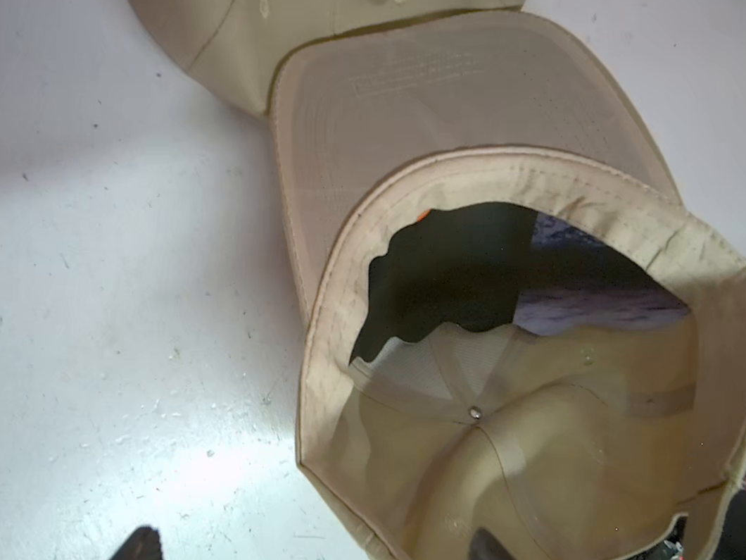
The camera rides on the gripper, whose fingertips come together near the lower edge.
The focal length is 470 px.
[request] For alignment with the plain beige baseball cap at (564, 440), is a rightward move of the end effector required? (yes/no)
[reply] Yes.
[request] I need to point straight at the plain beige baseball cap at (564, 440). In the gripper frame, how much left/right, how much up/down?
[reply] Right 5.0 in / down 3.2 in.
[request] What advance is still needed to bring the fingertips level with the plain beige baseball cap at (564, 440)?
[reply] About 4.5 in.
